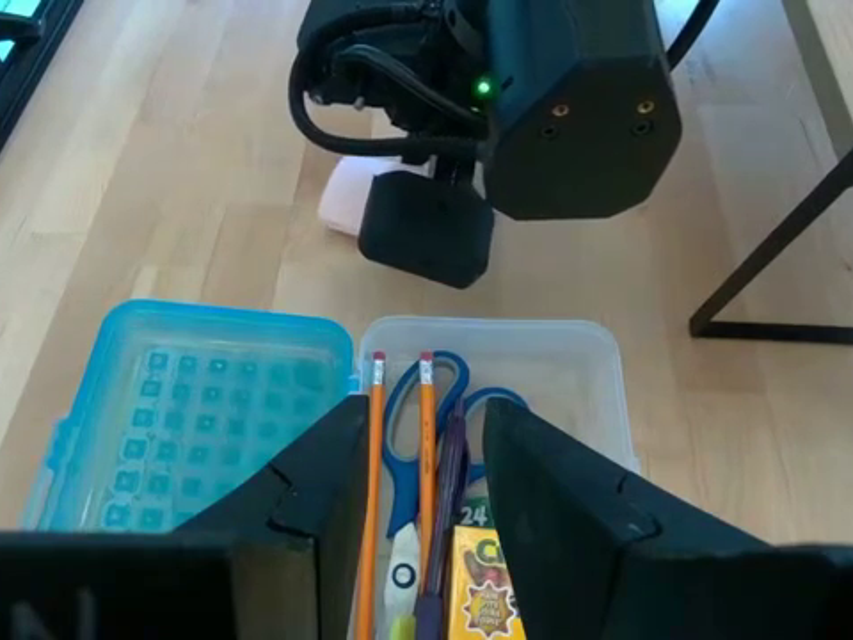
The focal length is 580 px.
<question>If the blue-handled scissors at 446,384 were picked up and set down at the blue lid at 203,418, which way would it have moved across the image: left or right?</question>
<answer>left</answer>
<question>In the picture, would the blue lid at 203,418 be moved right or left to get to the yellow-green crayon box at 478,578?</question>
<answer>right</answer>
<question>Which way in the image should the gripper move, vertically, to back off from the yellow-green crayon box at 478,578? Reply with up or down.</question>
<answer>up</answer>
